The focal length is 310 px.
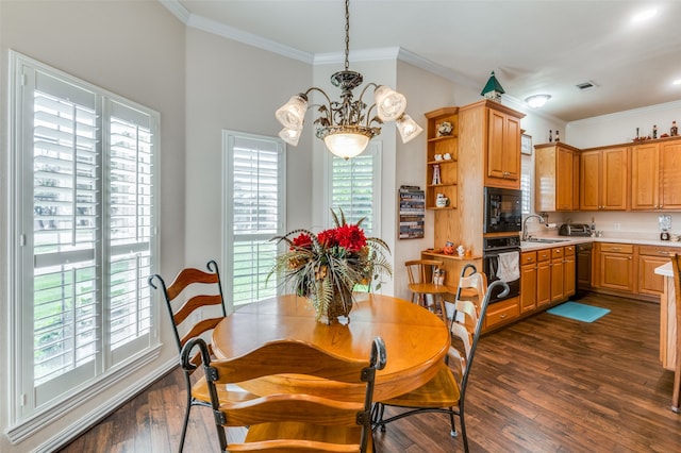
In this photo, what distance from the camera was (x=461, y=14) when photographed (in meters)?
2.68

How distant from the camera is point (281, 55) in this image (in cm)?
324

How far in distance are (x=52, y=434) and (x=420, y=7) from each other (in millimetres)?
3926

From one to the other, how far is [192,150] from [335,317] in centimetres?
213

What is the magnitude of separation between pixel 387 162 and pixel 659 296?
455 centimetres

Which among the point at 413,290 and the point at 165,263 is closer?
the point at 165,263

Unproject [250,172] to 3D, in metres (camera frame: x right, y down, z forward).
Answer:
(-0.89, -0.53, 3.02)

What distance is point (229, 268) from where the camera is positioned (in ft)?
9.74

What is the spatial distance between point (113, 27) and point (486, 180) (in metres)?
3.47

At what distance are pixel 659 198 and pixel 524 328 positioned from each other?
129 inches

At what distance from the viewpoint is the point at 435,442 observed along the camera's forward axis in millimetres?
1827

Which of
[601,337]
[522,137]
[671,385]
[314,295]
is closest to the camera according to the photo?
[314,295]

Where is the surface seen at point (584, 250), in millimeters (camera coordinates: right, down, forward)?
(3938, 386, 4930)

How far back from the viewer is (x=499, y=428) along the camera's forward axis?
193cm

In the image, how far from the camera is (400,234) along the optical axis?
3361 millimetres

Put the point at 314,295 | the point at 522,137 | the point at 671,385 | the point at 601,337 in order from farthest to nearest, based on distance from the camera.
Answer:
the point at 522,137 → the point at 601,337 → the point at 671,385 → the point at 314,295

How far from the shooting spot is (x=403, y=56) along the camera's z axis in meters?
3.29

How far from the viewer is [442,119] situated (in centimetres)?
362

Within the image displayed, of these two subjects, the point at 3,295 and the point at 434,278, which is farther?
the point at 434,278

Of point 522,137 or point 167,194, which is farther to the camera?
point 522,137

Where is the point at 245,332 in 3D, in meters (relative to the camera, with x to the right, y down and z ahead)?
(-0.46, 0.51, 1.48)

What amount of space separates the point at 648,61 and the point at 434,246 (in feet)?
10.4

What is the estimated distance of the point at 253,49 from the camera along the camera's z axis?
3084 mm
